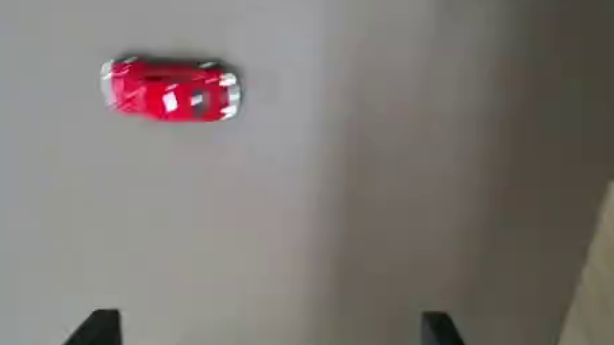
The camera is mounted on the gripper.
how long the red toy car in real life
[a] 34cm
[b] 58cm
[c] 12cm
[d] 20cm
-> [c] 12cm
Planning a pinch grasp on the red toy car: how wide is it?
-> 5cm
